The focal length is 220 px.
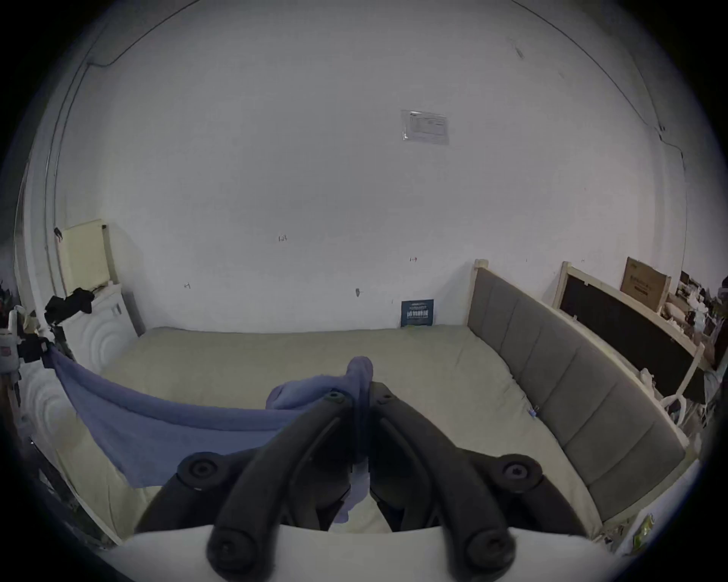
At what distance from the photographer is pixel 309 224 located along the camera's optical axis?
0.909m

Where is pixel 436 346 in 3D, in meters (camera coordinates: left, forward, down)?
(-0.321, 0.901, 0.244)

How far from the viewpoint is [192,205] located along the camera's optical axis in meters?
0.804

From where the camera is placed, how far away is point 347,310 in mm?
1075

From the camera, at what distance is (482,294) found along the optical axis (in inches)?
35.84

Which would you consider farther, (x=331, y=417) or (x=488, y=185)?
(x=488, y=185)

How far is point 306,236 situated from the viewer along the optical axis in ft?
3.041

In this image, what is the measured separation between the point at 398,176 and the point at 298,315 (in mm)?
828

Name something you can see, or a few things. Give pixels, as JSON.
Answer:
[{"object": "grey padded headboard", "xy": [559, 374]}]

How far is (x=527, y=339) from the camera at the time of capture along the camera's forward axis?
0.586 meters

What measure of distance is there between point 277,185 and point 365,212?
1.362ft

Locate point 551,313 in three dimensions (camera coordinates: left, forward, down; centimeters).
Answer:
(-59.1, 51.0, 6.8)

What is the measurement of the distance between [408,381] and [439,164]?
0.934 metres

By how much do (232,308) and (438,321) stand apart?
113.0 centimetres

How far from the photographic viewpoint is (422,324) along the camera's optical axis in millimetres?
1120

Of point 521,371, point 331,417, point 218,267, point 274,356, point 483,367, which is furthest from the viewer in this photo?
point 218,267

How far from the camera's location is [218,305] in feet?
3.314

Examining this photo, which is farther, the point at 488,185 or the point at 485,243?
the point at 485,243
